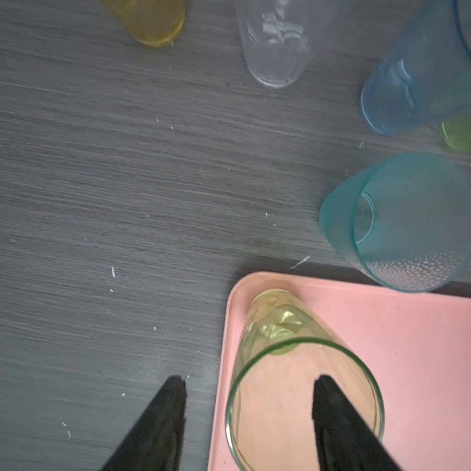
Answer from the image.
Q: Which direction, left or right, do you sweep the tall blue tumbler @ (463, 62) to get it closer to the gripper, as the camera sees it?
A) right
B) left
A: B
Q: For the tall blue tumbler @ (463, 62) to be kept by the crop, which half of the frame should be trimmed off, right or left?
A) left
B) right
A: A
